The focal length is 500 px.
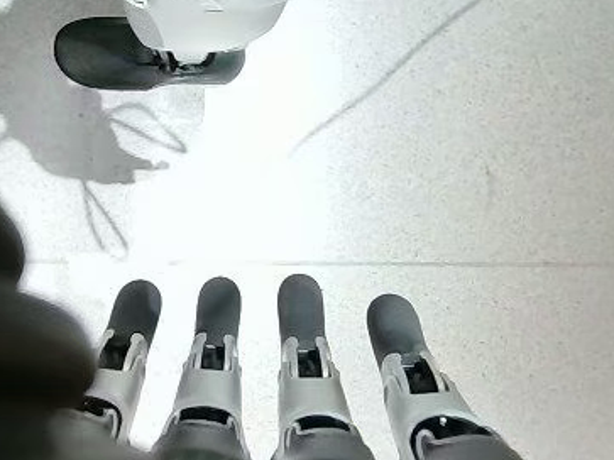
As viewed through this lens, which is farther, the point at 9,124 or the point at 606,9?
the point at 606,9

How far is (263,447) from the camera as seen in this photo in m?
0.571

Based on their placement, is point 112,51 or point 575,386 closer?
point 112,51

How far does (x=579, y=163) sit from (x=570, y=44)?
5.10 inches

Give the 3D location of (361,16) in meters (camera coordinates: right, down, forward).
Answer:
(0.051, -0.218, 0.575)

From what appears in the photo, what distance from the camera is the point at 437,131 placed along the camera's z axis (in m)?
0.604

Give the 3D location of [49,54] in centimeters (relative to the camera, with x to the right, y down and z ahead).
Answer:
(-25.2, -17.3, 48.5)

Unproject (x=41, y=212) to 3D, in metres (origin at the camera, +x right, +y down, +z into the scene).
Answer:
(-0.274, -0.021, 0.491)

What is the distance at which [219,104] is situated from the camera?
1.757 feet

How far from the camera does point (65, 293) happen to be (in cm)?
50.3

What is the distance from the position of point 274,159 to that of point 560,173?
33.4cm

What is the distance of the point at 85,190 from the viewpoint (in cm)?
50.2

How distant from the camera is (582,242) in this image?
664mm

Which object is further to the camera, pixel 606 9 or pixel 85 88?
pixel 606 9

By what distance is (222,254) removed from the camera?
0.546 meters

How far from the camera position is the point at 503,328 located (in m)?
0.641

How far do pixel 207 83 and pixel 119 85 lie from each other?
8.8cm

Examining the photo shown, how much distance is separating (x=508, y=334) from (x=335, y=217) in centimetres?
25.8

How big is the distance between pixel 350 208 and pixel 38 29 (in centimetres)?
36.6

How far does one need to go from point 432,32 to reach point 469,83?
2.67 inches

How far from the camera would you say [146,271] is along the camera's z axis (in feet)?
1.722
